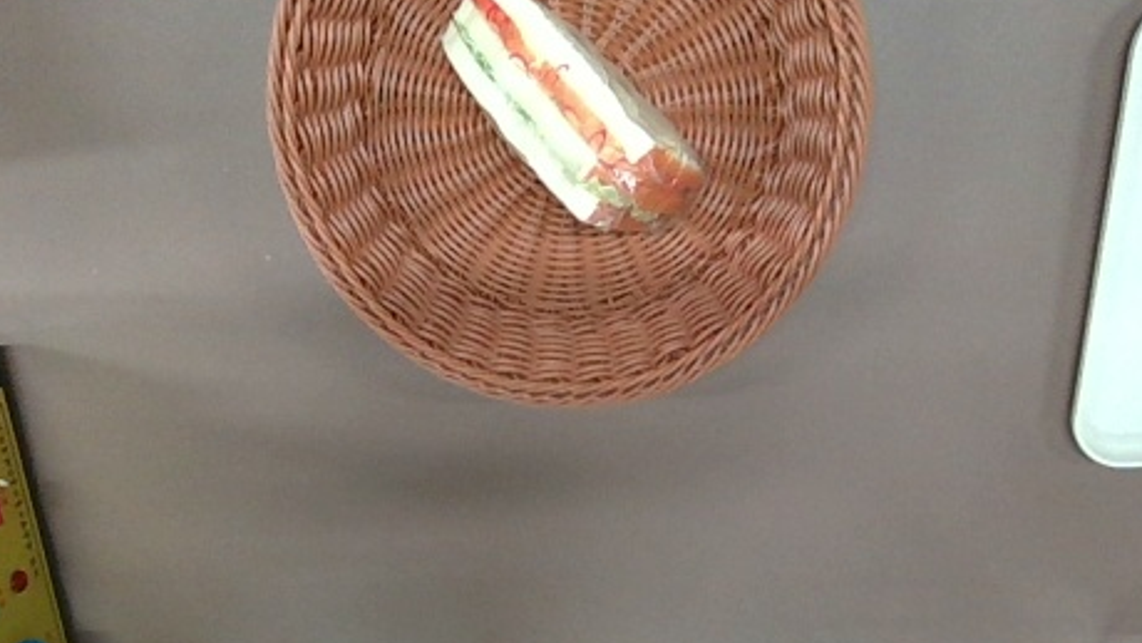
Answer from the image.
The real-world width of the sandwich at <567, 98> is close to 5 centimetres.
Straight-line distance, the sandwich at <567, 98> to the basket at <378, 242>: 15 centimetres.
